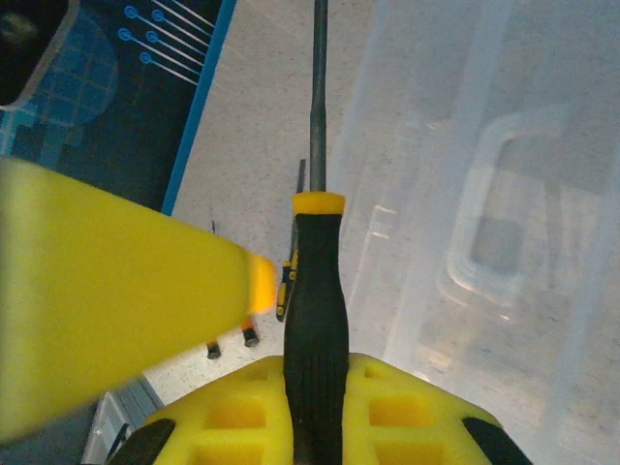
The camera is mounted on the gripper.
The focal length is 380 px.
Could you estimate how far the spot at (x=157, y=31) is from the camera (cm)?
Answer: The depth is 63.2cm.
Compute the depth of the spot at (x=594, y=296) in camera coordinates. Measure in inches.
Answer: About 8.4in.
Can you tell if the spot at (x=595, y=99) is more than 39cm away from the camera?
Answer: No
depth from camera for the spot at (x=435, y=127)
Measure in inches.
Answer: Roughly 12.2in.
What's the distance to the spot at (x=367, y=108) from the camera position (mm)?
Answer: 367mm, roughly.
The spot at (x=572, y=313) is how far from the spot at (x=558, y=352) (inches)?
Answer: Straight line: 0.9in.
